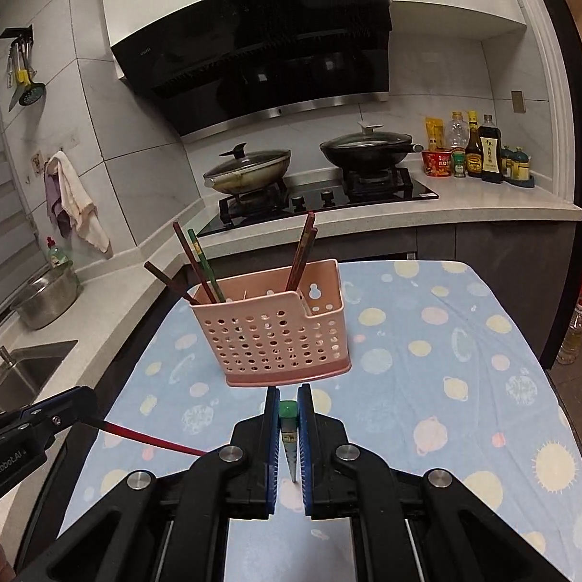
Q1. If someone accidentally deleted half the image and the part of the spotted cloth at 444,384 vanished, which half went, right or left?
A1. right

Q2. Suppose the image is mirrored so that its top and bottom trade places. Is the spotted cloth at 444,384 then on the left or right side?
A2. right

Q3. Suppose the picture is shown in a mirror. Does the red chopstick at 195,267 then appear on the left?
A3. no

